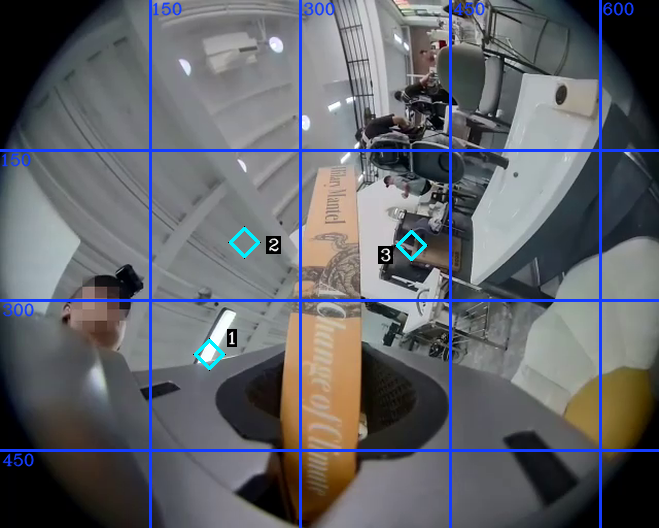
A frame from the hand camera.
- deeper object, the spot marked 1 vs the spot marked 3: the spot marked 3
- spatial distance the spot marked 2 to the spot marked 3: 9 feet
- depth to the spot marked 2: 6 feet
